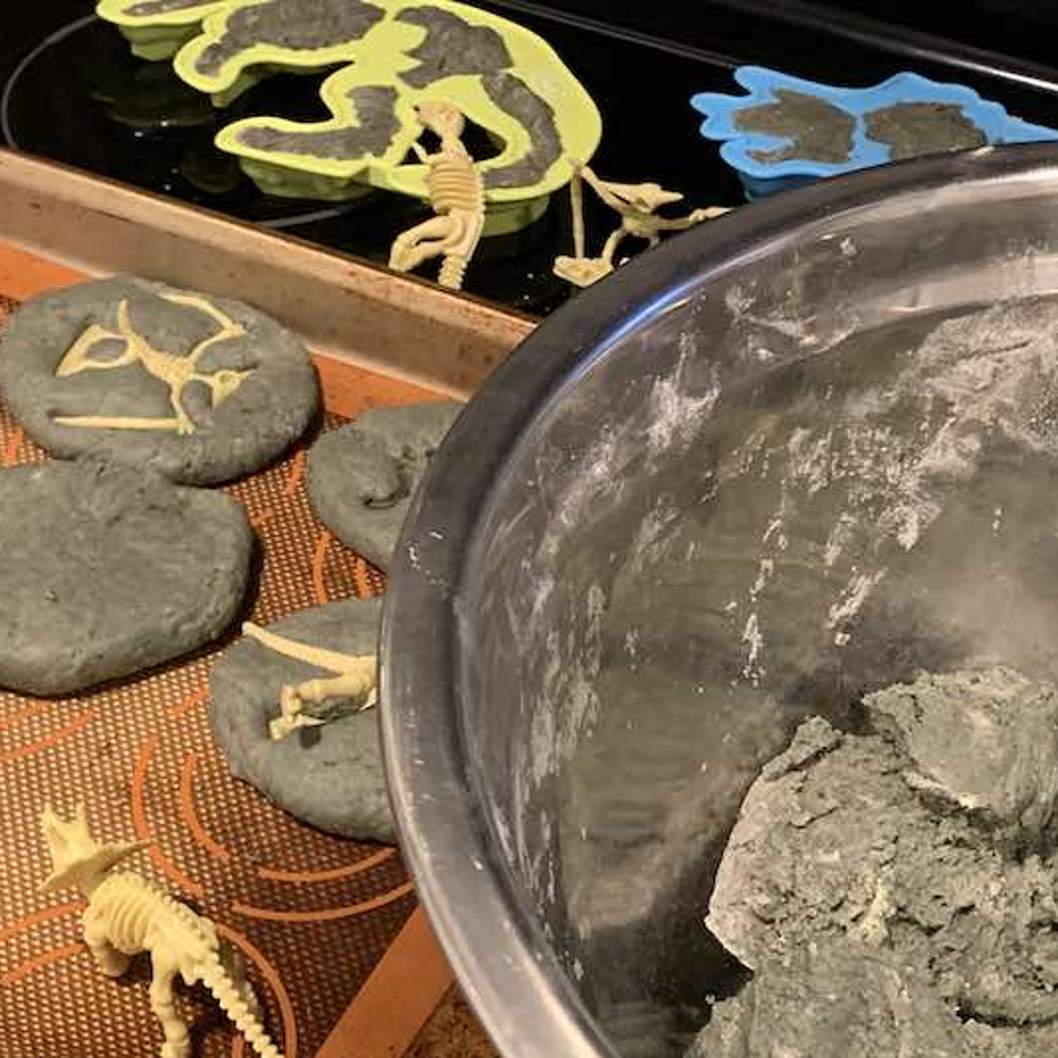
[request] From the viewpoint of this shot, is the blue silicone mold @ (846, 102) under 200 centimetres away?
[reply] Yes
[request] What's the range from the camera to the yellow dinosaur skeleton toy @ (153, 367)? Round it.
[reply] Approximately 70 centimetres
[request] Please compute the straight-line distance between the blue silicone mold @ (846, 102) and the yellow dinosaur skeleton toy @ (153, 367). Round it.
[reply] Approximately 24 centimetres
